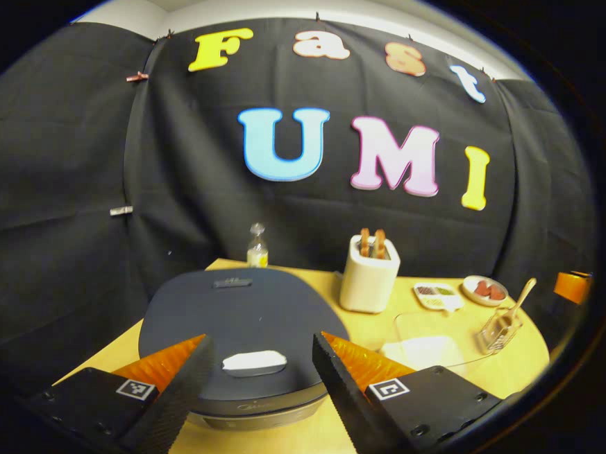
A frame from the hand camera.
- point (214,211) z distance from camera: 76.1 centimeters
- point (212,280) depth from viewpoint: 28.5 centimeters
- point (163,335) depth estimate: 16.6 centimeters
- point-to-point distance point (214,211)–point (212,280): 53.7 centimeters
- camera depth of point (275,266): 80.8 centimeters
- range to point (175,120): 68.4 centimeters
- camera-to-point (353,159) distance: 73.1 centimeters
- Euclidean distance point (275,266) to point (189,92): 90.8 centimeters
